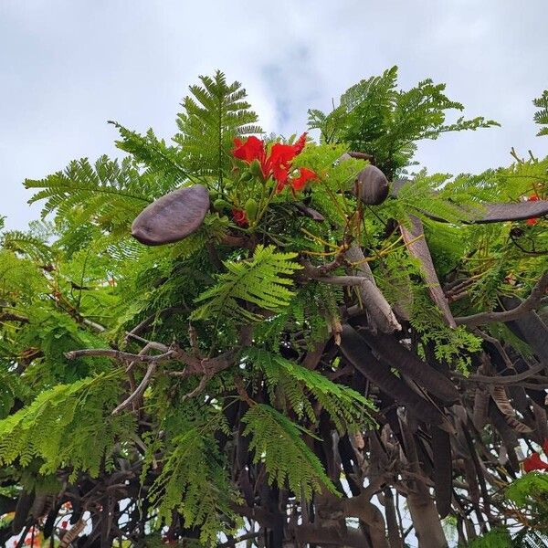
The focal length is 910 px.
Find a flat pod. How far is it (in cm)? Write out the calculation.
Position in the image: (172, 216)
Opposite edges: (134, 237), (208, 194)
Span in the image = sqrt((208 - 134)^2 + (237 - 194)^2) = 86 px
Real span: about 11.9 cm
Depth = focal length * real span / span in the image = 910 * 11.9 / 86 = 125.9 cm
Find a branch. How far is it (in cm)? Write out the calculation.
Position in the image: (121, 355)
Opposite edges: (65, 353), (180, 356)
Span in the image = sqrt((180 - 65)^2 + (356 - 353)^2) = 115 px
Real span: about 17.4 cm
Depth = focal length * real span / span in the image = 910 * 17.4 / 115 = 137.7 cm
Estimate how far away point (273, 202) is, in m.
1.499
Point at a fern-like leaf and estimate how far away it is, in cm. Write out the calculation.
Position in the image: (250, 286)
Opposite edges: (193, 315), (297, 263)
Span in the image = sqrt((297 - 193)^2 + (315 - 263)^2) = 116 px
Real span: about 17.9 cm
Depth = focal length * real span / span in the image = 910 * 17.9 / 116 = 140.4 cm
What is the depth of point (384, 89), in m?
1.758
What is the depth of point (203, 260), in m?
1.575
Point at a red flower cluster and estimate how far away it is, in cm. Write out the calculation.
Position in the image: (275, 161)
Opposite edges: (234, 142), (316, 178)
Span in the image = sqrt((316 - 234)^2 + (178 - 142)^2) = 90 px
Real span: about 14.2 cm
Depth = focal length * real span / span in the image = 910 * 14.2 / 90 = 143.6 cm
